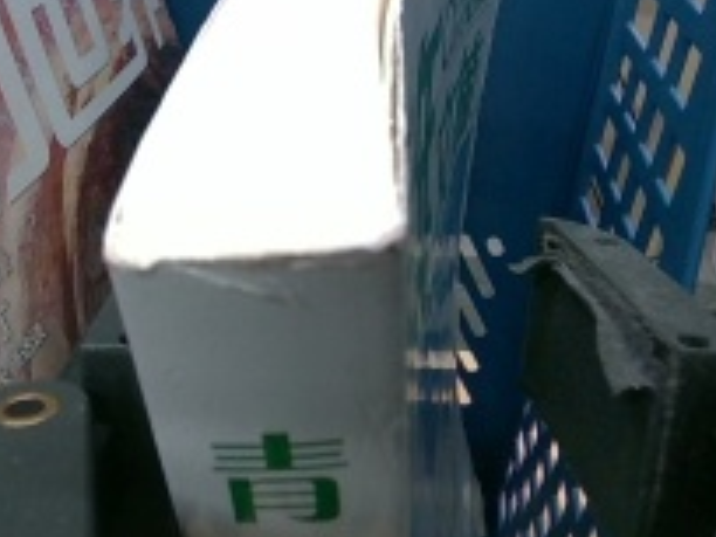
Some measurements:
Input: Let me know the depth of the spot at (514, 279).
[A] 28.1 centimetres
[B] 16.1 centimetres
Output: [A]
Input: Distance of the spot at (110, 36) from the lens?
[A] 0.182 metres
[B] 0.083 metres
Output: [A]
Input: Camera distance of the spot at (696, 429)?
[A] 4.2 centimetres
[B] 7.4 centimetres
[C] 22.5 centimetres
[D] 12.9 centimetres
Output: [B]
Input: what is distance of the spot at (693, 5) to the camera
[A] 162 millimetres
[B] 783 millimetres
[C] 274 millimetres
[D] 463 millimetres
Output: [A]
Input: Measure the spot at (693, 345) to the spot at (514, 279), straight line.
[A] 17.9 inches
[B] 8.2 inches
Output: [B]
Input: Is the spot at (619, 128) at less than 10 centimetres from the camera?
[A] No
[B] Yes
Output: [A]
